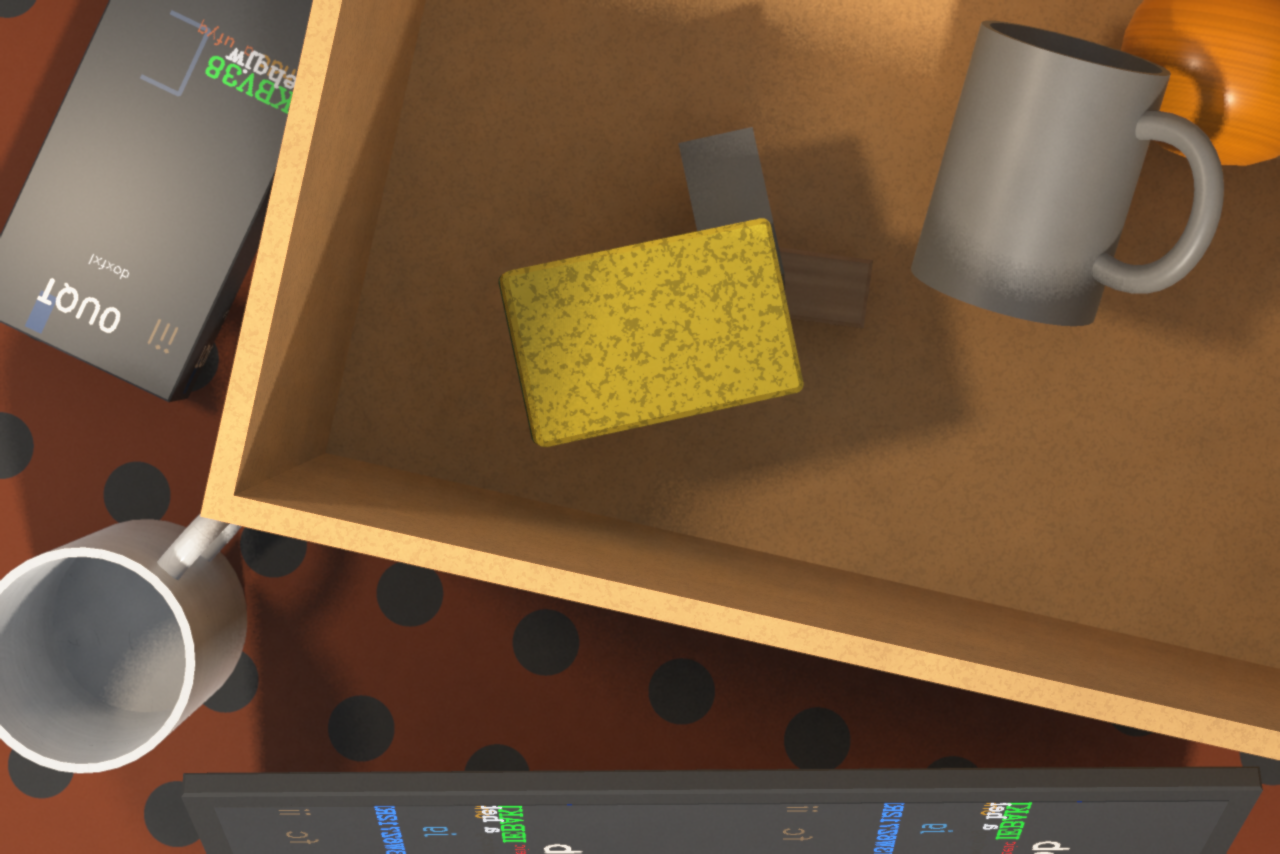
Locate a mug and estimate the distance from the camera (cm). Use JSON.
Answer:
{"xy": [116, 641], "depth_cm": 95.6}

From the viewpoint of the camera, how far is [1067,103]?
2.765 feet

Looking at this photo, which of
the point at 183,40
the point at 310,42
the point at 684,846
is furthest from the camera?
the point at 183,40

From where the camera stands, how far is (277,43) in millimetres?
909

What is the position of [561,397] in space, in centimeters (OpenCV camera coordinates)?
(-2.7, -1.0, 85.5)

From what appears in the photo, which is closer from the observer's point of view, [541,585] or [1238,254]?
[541,585]

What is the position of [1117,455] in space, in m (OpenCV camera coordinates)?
(0.182, 0.011, 0.954)

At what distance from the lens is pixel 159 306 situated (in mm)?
914

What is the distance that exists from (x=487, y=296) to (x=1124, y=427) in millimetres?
248

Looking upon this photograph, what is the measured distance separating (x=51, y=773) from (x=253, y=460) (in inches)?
10.19

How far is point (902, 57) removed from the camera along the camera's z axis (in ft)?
3.105

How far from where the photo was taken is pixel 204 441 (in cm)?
95.6

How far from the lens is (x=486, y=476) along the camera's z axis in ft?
3.130

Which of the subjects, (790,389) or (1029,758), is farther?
(1029,758)

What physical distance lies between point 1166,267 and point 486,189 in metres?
0.259

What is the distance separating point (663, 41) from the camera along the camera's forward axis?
37.25 inches

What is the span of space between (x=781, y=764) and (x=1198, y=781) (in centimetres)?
22.2

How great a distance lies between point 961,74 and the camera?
0.947 metres
